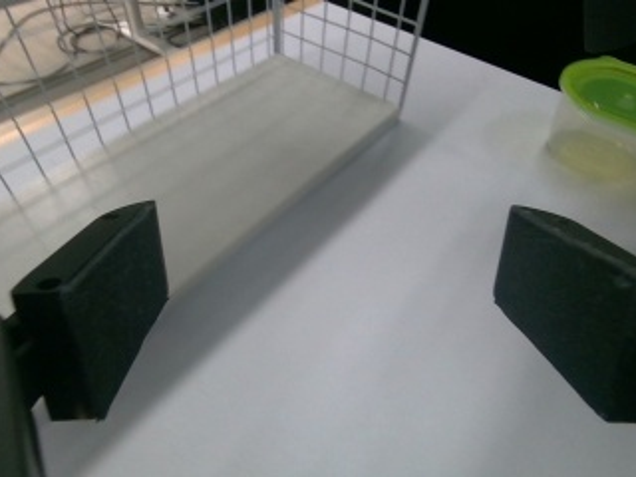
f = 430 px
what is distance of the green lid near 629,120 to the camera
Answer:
13.2 in or so.
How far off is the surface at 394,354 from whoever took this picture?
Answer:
The depth is 10.1 in.
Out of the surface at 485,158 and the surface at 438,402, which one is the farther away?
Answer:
The surface at 485,158 lies farther out.
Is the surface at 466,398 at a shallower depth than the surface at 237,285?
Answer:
Yes.
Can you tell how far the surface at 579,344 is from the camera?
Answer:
Approximately 3.2 in.
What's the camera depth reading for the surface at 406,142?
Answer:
I'd say 15.4 in.
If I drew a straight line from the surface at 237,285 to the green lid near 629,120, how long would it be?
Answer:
12.6 in
